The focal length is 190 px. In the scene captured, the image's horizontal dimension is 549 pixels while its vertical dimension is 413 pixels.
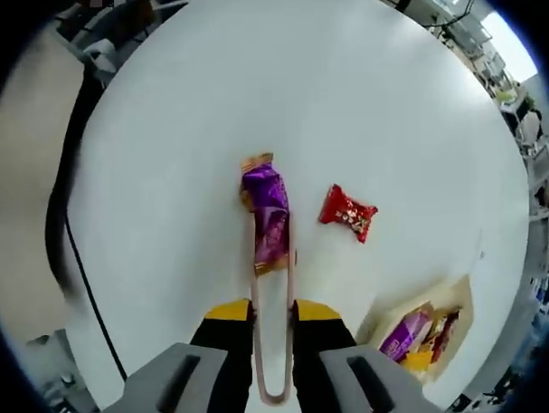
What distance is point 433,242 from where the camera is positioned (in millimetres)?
147

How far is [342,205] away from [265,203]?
0.057 m

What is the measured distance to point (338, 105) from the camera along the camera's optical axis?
0.149m

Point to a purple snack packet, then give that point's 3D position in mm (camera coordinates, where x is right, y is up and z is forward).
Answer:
(269,218), at (-3, -8, 119)

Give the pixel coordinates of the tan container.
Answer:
(460, 304)

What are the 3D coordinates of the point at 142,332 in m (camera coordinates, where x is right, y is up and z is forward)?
(-0.136, -0.129, 0.129)

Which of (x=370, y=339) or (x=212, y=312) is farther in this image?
(x=370, y=339)

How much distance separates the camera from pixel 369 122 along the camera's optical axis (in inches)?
5.91

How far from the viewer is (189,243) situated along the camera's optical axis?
137 mm

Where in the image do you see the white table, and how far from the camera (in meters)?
(207, 96), 0.145 meters

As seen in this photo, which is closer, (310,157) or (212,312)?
(212,312)

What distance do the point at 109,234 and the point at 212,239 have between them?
4.48 inches

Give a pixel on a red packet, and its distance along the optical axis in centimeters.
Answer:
(347, 213), 13.3 centimeters

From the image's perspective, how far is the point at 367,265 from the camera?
142 millimetres

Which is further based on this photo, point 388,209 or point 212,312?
point 388,209

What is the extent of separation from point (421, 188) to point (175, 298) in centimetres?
25.1

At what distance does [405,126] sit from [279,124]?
13.4cm

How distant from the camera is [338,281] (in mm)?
141

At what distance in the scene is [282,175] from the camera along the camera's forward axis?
14.3 centimetres

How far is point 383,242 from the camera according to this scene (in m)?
0.144

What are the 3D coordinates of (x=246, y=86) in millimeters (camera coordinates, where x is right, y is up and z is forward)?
(-25, 108, 147)
